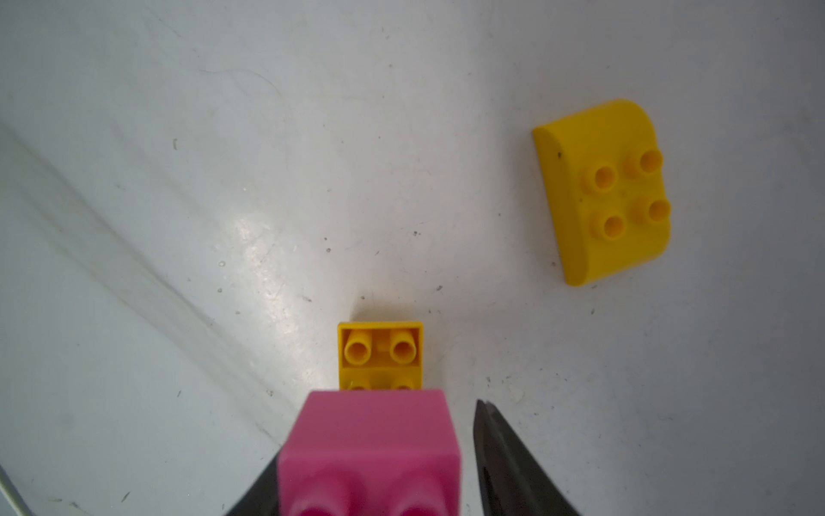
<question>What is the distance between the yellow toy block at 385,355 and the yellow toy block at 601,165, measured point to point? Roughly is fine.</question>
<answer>Roughly 0.10 meters.</answer>
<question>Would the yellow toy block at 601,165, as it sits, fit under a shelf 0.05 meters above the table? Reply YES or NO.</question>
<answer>YES.</answer>
